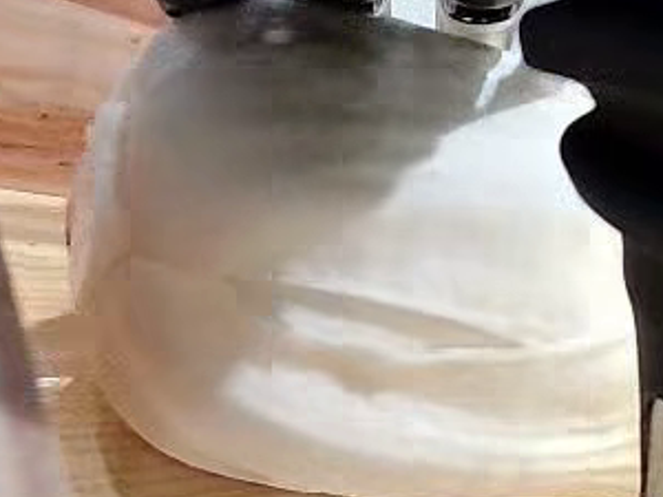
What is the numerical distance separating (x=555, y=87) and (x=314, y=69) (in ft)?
0.100

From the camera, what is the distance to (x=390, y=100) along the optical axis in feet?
0.269

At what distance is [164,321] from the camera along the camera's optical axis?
9.0cm

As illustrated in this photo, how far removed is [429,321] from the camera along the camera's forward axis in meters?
0.084

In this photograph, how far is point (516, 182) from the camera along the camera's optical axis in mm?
82

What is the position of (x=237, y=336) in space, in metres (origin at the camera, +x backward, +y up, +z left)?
(-0.088, -0.012, 0.012)

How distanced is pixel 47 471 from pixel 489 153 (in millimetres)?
59

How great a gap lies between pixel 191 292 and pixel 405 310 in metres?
0.027

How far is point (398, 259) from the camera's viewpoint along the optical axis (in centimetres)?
8.3

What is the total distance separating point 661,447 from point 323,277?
43 mm

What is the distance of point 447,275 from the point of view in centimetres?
8.3

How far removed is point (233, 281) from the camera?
3.35 inches

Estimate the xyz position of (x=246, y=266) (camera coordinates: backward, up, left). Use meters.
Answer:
(-0.083, -0.002, 0.010)

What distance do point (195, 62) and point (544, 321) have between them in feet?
0.173

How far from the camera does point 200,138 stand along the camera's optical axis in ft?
0.269

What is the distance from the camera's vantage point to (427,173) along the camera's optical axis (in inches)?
3.21

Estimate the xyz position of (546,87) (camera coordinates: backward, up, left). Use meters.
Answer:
(-0.085, 0.020, -0.028)

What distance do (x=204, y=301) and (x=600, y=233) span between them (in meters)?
0.052
